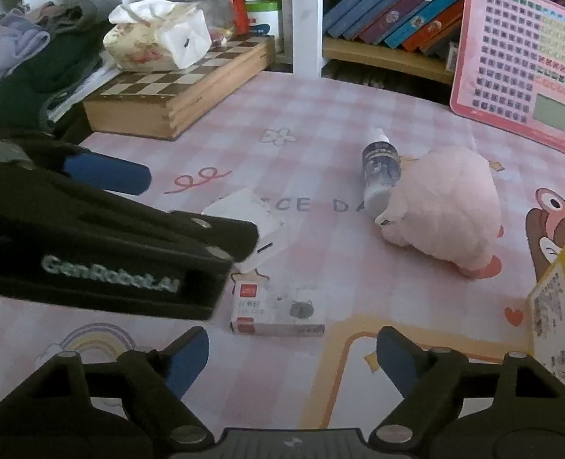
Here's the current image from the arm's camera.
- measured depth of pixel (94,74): 428 mm
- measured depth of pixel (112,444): 47 mm
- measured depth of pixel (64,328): 208 mm
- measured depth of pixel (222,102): 436 mm
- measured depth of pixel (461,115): 415 mm
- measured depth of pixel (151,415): 59 mm
